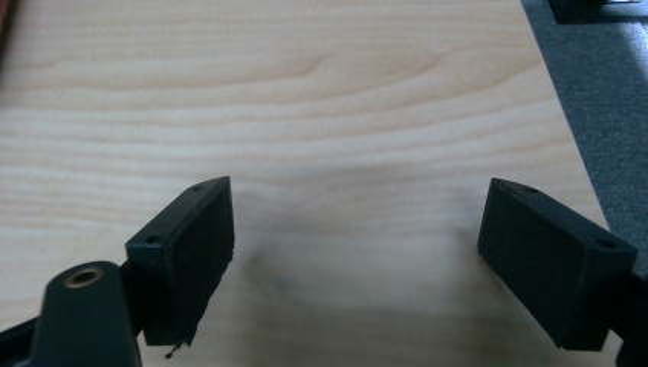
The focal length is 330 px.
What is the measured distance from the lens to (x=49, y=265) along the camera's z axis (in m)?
0.113

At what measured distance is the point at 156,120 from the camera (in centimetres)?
14.0

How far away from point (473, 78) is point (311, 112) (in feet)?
0.228

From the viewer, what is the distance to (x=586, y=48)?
86.1 cm

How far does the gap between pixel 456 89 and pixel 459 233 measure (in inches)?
2.46

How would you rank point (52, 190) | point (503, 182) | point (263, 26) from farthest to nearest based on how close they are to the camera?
point (263, 26), point (52, 190), point (503, 182)

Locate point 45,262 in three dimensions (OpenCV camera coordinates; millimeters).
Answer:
(-96, 27, 114)

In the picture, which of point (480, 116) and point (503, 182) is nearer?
point (503, 182)

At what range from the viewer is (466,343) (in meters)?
0.094

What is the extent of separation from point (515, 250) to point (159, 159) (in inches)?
4.89

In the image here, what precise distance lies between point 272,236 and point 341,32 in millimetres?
103

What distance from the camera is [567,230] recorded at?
6.5 centimetres

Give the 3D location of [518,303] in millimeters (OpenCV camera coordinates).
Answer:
(58, 36, 99)

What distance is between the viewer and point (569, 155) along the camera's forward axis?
0.120 m

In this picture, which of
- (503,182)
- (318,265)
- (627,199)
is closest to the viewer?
(503,182)

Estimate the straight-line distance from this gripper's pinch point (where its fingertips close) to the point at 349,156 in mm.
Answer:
21

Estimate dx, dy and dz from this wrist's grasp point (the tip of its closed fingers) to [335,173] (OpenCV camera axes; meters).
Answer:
(-0.004, -0.010, 0.010)

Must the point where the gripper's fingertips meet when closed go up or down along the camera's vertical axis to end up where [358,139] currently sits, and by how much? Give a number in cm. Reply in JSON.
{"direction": "up", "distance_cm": 2.3}

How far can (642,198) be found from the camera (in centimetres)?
66.7

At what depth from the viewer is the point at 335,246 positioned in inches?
4.30

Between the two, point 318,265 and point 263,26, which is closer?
point 318,265

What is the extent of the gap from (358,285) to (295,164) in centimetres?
4.9

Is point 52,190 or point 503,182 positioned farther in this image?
point 52,190

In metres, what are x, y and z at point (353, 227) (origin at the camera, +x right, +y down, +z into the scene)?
(0.010, 0.015, 0.112)

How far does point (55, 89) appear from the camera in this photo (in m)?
0.154

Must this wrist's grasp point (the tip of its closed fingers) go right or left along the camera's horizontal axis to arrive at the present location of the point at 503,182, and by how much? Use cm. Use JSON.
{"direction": "right", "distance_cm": 3.8}

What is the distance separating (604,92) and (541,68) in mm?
891
